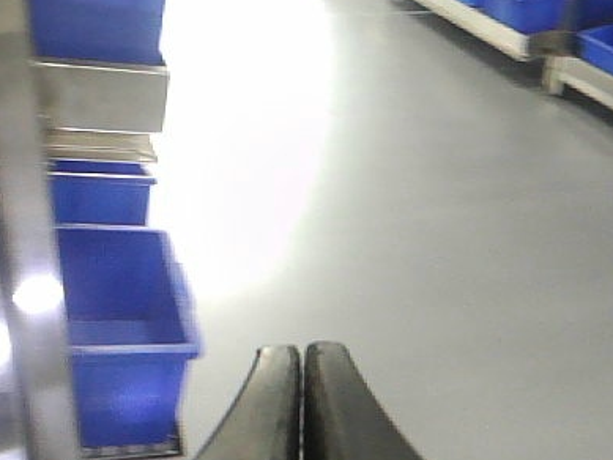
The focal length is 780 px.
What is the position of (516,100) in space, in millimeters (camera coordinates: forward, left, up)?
(3077, -822, 513)

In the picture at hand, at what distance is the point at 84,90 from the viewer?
77.3 cm

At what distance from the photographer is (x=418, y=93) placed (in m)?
3.12

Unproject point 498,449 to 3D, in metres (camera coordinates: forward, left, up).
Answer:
(1.417, -0.341, -0.391)

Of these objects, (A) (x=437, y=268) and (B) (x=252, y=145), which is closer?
(A) (x=437, y=268)

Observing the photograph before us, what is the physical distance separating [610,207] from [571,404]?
3.038 feet

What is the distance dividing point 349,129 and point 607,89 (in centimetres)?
93.1

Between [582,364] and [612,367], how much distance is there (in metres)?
0.06

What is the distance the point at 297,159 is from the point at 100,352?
160.5 centimetres

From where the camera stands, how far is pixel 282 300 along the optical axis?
6.030ft

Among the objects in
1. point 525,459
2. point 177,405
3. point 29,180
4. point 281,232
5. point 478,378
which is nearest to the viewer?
point 29,180

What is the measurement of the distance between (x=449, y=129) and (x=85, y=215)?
1.67m

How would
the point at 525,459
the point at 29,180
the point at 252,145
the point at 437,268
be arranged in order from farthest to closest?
the point at 252,145 → the point at 437,268 → the point at 525,459 → the point at 29,180

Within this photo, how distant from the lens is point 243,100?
3.04 metres

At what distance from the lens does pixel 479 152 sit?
103.32 inches

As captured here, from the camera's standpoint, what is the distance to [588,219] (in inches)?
86.90

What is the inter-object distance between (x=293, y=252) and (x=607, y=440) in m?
0.88

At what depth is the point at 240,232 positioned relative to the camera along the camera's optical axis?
2121 mm

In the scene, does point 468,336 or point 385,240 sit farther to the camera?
point 385,240

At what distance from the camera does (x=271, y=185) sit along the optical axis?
7.791ft

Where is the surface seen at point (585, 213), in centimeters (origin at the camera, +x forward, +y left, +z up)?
(223.6, -78.9, 4.8)

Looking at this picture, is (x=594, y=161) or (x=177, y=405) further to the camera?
(x=594, y=161)

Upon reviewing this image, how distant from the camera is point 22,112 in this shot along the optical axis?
0.71 metres
